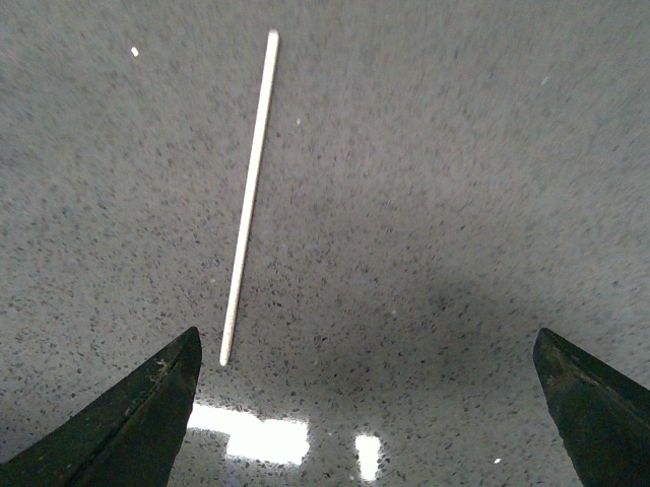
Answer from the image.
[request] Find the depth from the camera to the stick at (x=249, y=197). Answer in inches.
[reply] 9.6 inches
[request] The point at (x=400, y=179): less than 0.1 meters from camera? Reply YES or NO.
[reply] NO
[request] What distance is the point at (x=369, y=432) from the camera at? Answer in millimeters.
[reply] 219 millimeters
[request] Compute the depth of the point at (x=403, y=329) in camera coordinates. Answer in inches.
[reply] 9.1 inches
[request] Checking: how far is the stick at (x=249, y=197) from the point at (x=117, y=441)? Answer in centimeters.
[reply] 19.0 centimeters
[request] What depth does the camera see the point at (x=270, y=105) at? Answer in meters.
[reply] 0.259 meters
